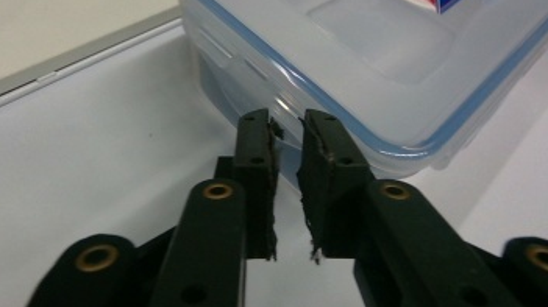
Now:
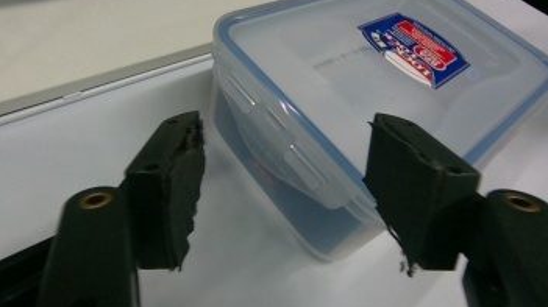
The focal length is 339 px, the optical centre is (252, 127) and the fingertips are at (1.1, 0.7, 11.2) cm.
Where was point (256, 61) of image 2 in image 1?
[229, 8]
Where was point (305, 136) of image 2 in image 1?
[290, 85]
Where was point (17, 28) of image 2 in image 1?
out of view
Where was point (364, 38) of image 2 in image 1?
out of view
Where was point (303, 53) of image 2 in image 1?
out of view
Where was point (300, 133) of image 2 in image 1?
[285, 83]
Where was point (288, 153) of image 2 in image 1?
[273, 106]
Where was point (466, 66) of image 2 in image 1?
out of view
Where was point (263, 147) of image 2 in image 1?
[249, 104]
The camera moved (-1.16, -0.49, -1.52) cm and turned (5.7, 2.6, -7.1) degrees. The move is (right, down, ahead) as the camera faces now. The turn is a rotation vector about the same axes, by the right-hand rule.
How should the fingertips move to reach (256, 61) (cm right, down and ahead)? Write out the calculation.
Same point in image 1: (229, 8)
Lens distortion: small
Corrected for the turn = (229, 8) rotated by (-5.7, -2.6, 7.1) degrees = (227, 42)
Disparity in x = 227 - 256 = -29 px
Pixels from centre = 227 - 252 = -25 px
Depth = (focal length * move right - pixels from centre * move ahead) / disparity = (339 * (-1.16) - (-25) * (-1.52)) / (-29) = (-393.24 - 38) / (-29) = -431.24 / (-29) = 14.9 cm
Right of the camera = (x - centre x) * depth / focal length = (256 - 252) * 14.9 / 339 = 0.2 cm
Down from the camera = (y - centre y) * depth / focal length = (61 - 127) * 14.9 / 339 = -2.9 cm
From the fingertips = (right, down, depth) - fingertips = (0.2, -2.9, 14.9) - (1.1, 0.7, 11.2) = (-0.9, -3.6, 3.7) cm
Would the fingertips close on that exact spot? no
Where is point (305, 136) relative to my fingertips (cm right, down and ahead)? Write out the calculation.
Same point in image 1: (290, 85)
Lens distortion: small
Corrected for the turn = (290, 85) rotated by (-5.7, -2.6, 7.1) degrees = (277, 123)
Disparity in x = 277 - 305 = -28 px
Pixels from centre = 277 - 252 = 25 px
Depth = (focal length * move right - pixels from centre * move ahead) / disparity = (339 * (-1.16) - 25 * (-1.52)) / (-28) = (-393.24 - (-38)) / (-28) = -355.24 / (-28) = 12.7 cm
Right of the camera = (x - centre x) * depth / focal length = (305 - 252) * 12.7 / 339 = 2.0 cm
Down from the camera = (y - centre y) * depth / focal length = (136 - 127) * 12.7 / 339 = 0.3 cm
From the fingertips = (right, down, depth) - fingertips = (2.0, 0.3, 12.7) - (1.1, 0.7, 11.2) = (0.9, -0.4, 1.5) cm
Would the fingertips close on that exact spot? maybe
